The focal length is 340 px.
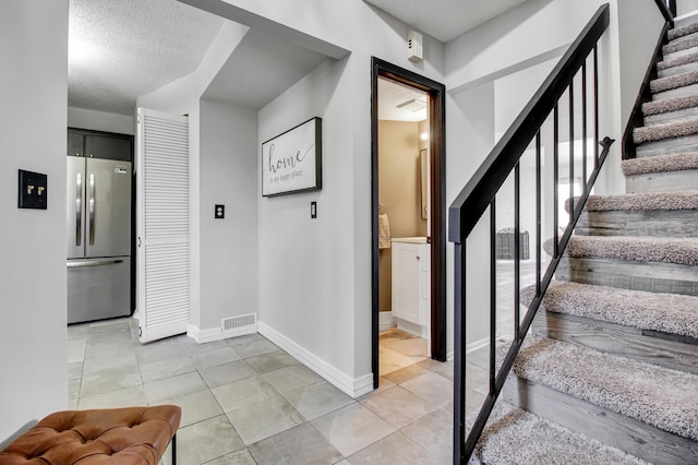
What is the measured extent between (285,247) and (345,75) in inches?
60.4

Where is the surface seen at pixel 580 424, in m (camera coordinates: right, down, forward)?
(0.72, 0.59, 1.04)

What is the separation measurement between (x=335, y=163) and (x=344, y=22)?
34.6 inches

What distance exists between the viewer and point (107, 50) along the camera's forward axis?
9.77 ft

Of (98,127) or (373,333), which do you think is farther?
(98,127)

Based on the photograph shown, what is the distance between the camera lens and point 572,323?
1301mm

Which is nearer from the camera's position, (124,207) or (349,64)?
(349,64)

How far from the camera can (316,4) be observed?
2.03 meters

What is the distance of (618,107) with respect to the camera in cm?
192

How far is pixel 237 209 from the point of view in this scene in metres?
3.49

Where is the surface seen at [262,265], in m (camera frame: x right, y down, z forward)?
(-0.91, 0.35, 3.52)

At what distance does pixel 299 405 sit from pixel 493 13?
2.91 meters

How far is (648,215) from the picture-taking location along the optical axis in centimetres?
156

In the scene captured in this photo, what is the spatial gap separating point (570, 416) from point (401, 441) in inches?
36.3

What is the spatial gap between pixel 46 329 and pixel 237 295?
2.31 m

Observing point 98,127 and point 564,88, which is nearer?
point 564,88

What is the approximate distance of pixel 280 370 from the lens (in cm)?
261

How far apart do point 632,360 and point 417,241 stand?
2273 mm

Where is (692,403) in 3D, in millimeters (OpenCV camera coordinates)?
(908, 452, 892)

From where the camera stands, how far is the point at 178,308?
132 inches

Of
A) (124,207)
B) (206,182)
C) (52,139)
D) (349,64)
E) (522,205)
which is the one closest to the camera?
(52,139)

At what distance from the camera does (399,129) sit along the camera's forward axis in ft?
12.8

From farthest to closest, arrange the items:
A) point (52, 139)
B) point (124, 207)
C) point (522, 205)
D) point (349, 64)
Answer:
point (522, 205) > point (124, 207) > point (349, 64) > point (52, 139)
